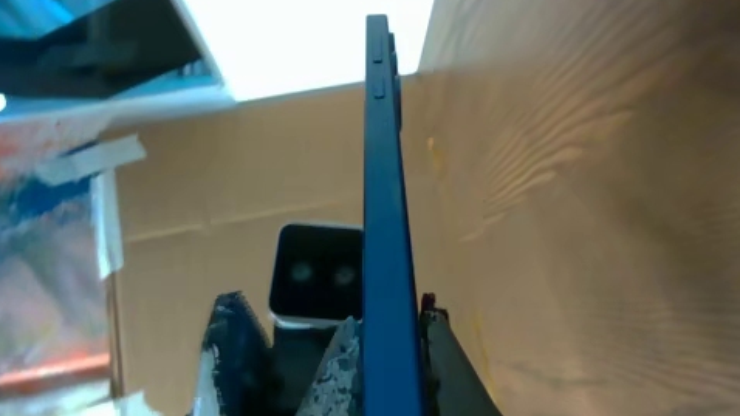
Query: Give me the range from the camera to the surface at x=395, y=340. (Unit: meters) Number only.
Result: 0.076
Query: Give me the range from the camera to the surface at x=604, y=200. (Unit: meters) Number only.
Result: 0.378
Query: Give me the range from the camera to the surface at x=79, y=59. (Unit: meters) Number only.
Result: 0.845
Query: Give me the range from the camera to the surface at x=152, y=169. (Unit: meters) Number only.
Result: 0.881
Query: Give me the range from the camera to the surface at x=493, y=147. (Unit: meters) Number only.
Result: 0.603
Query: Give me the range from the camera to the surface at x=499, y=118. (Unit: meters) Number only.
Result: 0.566
